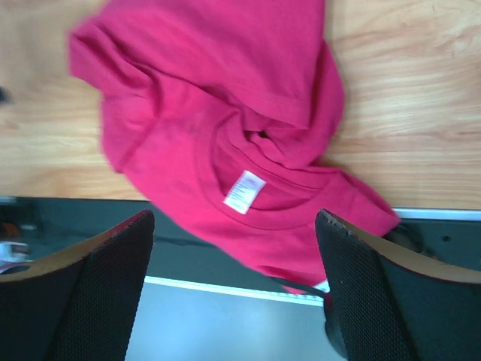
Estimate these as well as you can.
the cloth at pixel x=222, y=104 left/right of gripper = Left
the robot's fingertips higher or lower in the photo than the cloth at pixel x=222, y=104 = Lower
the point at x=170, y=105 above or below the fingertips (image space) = Above
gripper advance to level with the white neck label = 11cm
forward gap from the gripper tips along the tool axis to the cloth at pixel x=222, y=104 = 17cm
